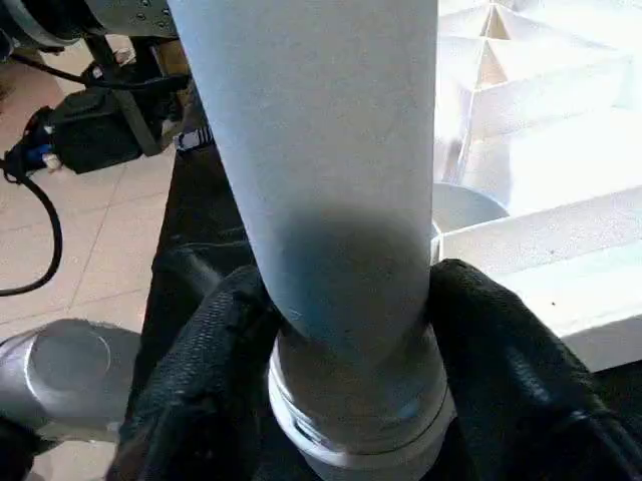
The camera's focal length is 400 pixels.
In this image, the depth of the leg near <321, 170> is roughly 6.5 centimetres.
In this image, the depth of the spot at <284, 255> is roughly 7.8 centimetres.
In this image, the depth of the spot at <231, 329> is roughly 7.8 centimetres.
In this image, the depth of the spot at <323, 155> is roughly 6.4 centimetres.
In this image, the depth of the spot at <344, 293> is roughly 8.0 centimetres.
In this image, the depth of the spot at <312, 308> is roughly 8.4 centimetres.
